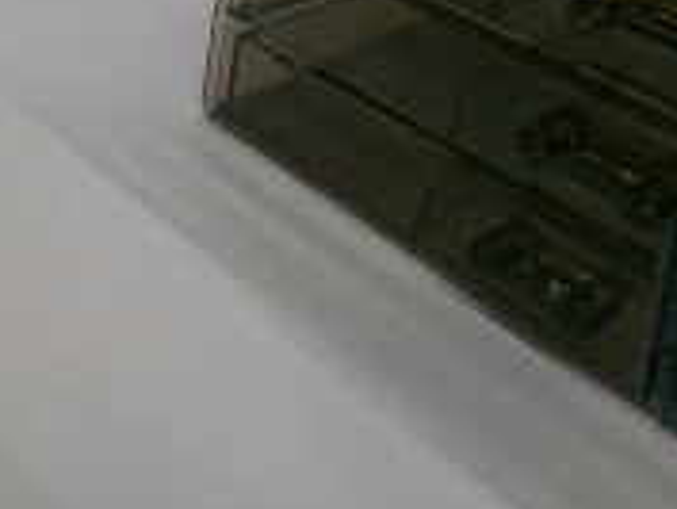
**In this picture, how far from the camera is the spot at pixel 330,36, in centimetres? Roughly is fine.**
22 centimeters

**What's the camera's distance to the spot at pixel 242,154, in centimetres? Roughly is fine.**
25 centimeters

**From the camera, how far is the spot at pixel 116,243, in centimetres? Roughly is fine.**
21 centimeters

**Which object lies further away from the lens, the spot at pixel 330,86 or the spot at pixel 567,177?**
the spot at pixel 330,86

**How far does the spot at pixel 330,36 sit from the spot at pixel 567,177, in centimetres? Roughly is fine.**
7 centimeters

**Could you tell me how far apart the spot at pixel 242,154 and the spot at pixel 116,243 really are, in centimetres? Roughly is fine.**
6 centimeters

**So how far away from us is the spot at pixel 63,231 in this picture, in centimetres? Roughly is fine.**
21 centimeters

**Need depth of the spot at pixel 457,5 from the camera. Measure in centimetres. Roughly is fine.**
20 centimeters

